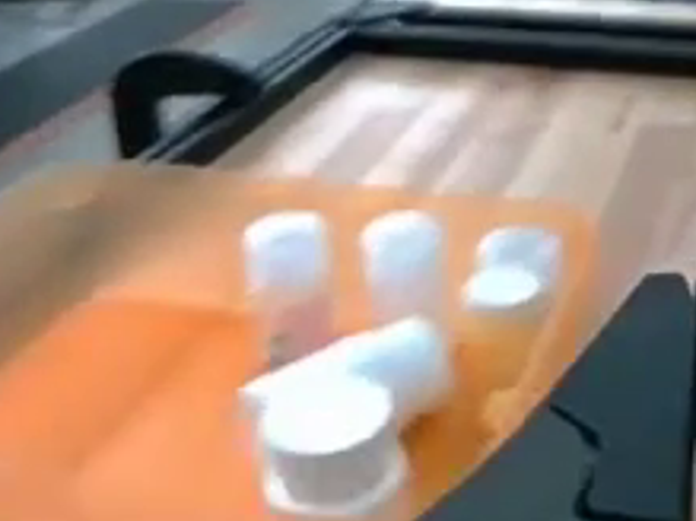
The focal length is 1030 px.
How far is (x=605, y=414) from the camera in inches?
2.85

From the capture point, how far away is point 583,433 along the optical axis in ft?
0.23

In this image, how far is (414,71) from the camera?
775 millimetres

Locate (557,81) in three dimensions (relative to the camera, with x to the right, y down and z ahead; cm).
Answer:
(15.0, -12.8, 72.5)

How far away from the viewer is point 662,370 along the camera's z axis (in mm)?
79

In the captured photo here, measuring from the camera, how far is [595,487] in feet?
0.20

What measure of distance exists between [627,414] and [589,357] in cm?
1.2

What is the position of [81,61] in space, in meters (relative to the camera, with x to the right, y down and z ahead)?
(-0.861, -0.673, 3.706)

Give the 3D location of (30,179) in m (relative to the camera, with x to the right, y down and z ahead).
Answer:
(-0.136, -0.038, 0.503)

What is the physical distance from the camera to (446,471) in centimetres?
39.0

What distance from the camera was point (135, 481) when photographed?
416 millimetres

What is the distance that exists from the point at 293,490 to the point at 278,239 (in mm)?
142

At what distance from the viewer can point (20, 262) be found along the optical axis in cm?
50.3

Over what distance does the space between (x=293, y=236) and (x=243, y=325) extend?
0.261ft

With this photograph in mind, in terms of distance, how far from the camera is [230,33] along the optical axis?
11.283ft
